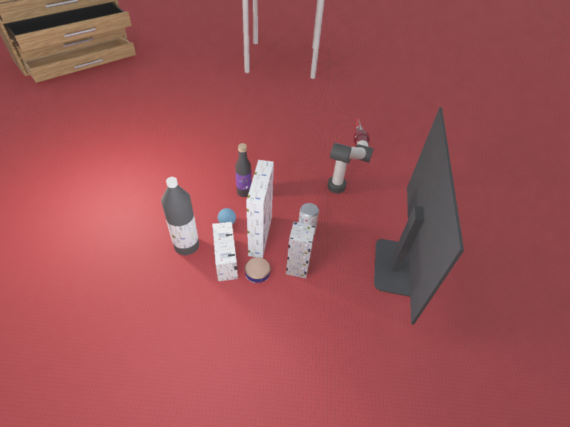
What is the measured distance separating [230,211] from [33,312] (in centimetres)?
67.5

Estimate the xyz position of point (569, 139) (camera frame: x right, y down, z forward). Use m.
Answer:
(1.421, -0.372, 1.887)

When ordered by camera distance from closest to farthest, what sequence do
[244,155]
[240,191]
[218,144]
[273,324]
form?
[273,324] → [244,155] → [240,191] → [218,144]

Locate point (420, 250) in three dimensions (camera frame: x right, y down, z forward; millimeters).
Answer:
(385, 105, 1079)

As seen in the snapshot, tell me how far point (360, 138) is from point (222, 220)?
639mm

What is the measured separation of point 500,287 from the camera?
4.198 feet

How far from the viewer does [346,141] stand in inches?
70.17

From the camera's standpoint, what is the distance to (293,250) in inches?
45.79

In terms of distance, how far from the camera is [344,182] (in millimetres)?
1538

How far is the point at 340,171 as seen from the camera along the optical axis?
147.2 centimetres

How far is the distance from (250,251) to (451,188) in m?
0.671

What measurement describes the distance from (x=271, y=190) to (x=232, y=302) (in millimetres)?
396

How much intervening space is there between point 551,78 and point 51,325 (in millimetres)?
2850

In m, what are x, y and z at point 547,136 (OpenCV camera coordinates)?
(1.316, -0.387, 1.894)

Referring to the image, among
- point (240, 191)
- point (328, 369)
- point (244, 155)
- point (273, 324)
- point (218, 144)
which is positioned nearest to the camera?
point (328, 369)

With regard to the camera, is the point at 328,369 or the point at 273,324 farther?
the point at 273,324

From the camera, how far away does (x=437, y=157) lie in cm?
107.5

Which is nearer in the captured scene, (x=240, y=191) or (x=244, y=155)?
(x=244, y=155)

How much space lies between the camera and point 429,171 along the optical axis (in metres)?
1.123

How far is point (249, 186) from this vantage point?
4.820 feet

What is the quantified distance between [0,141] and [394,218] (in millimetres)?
1715

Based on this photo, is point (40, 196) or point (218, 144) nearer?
point (40, 196)

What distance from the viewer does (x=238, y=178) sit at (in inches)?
56.59
